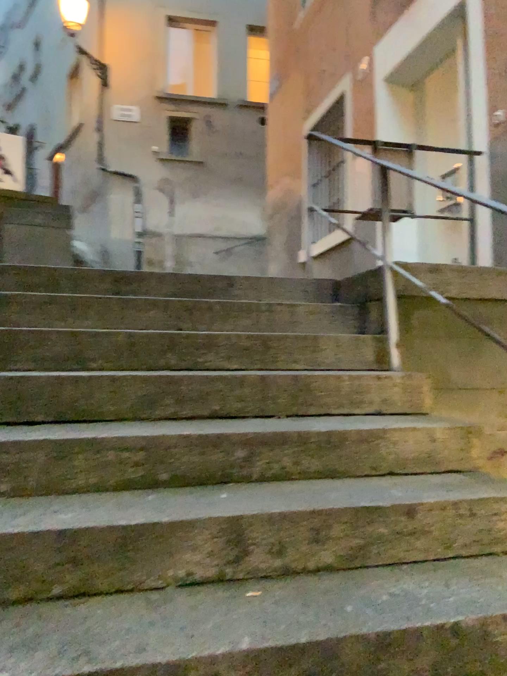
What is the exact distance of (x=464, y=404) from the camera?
262 centimetres

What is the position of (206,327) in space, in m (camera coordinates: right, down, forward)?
(-0.22, -0.02, 2.63)

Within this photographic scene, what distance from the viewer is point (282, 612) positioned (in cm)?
123

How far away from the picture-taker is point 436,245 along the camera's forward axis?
14.6ft

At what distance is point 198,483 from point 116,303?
1227 millimetres

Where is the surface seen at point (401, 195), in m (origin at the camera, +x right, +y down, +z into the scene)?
(1.21, -1.10, 4.53)

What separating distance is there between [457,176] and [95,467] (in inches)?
123

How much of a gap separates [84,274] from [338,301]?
1348 mm

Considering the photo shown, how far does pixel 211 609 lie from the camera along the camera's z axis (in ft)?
4.05

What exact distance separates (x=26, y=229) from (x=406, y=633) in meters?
3.88

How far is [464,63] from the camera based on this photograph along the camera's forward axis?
12.2ft

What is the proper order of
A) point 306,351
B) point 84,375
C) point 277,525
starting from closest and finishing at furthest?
point 277,525 → point 84,375 → point 306,351

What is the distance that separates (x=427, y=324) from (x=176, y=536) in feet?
5.69

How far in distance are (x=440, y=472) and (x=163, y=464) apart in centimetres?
93

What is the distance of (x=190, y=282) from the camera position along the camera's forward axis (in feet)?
9.78

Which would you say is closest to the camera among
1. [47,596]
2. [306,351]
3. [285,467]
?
[47,596]

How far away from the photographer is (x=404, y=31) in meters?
4.35

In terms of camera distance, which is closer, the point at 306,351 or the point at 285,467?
the point at 285,467

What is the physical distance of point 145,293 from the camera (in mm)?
2799

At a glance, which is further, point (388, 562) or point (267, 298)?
point (267, 298)

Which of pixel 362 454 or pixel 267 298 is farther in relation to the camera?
pixel 267 298

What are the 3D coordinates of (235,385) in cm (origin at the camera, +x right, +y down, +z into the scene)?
(-7, 21, 210)

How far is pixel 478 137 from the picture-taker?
3590 millimetres
